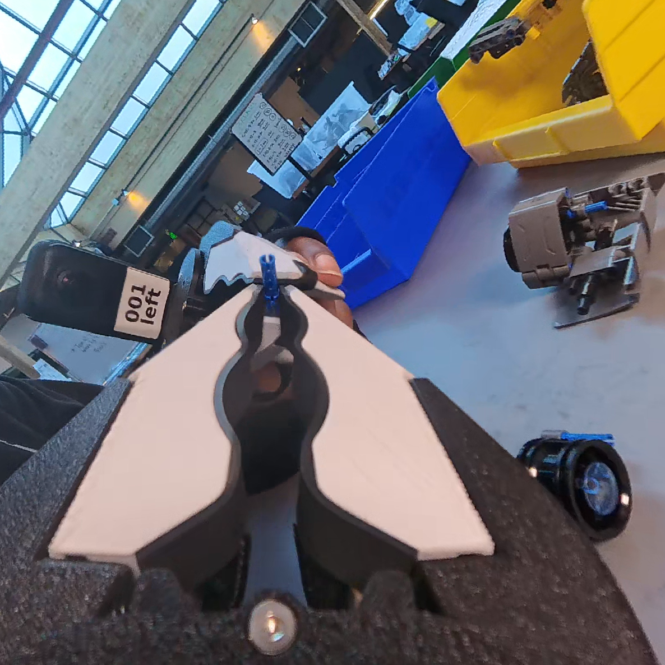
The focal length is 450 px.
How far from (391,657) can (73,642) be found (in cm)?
3.5

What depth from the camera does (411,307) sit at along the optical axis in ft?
1.35

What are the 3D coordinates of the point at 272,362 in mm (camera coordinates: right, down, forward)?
(-30, 14, 204)

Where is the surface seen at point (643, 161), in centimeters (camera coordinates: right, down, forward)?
(18.3, -10.2, 30.1)

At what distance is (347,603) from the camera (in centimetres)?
21.6

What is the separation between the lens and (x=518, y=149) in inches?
14.57

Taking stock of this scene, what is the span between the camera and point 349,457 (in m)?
0.08

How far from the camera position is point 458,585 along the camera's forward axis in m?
0.06

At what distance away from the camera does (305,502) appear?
2.92 inches

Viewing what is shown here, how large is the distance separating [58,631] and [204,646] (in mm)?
19

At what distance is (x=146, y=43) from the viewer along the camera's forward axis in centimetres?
454.6

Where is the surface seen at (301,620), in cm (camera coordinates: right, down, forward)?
(-0.4, 3.3, 5.2)

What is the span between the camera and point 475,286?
350mm

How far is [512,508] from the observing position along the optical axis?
0.240 ft
